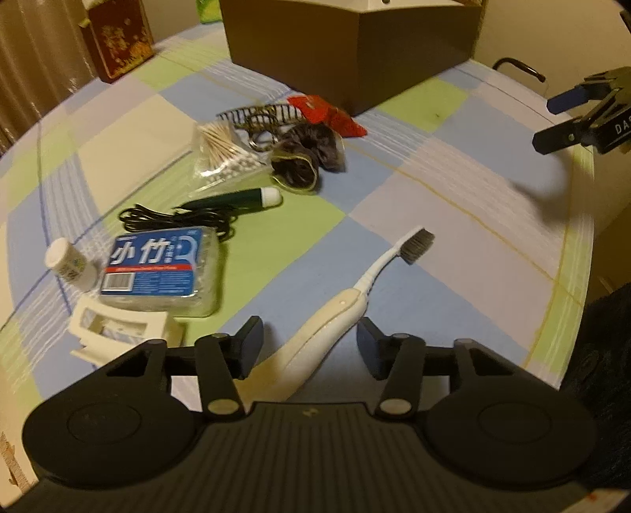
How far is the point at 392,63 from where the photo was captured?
25.7 centimetres

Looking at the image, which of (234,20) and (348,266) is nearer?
(348,266)

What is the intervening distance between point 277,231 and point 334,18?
0.199 meters

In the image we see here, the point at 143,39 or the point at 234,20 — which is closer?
the point at 234,20

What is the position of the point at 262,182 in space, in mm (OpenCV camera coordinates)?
(-40, -58, 240)

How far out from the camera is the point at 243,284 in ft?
0.630

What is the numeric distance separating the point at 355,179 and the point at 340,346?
0.136 meters

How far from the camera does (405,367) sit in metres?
0.078

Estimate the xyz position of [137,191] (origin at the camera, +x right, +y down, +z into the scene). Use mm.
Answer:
(-166, -59, 244)

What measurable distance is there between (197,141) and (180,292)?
153mm

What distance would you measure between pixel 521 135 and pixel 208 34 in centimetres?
60.2

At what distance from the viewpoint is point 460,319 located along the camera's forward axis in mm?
173

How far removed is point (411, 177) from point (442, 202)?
0.034 metres

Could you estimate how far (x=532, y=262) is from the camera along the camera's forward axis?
190 mm

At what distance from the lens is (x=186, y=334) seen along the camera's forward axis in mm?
175

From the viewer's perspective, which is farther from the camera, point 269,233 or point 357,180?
point 357,180

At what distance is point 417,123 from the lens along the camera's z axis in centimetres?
27.8

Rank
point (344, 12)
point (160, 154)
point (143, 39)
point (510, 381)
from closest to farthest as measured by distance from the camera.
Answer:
point (510, 381) < point (344, 12) < point (160, 154) < point (143, 39)

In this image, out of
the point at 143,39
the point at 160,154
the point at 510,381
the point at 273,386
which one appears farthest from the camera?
the point at 143,39

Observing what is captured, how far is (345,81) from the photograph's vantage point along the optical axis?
0.255m

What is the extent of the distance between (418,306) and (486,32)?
96.1 centimetres

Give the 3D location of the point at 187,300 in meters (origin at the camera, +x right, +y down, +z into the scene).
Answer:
(-0.072, 0.028, 0.160)

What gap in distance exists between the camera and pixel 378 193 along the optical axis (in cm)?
22.8
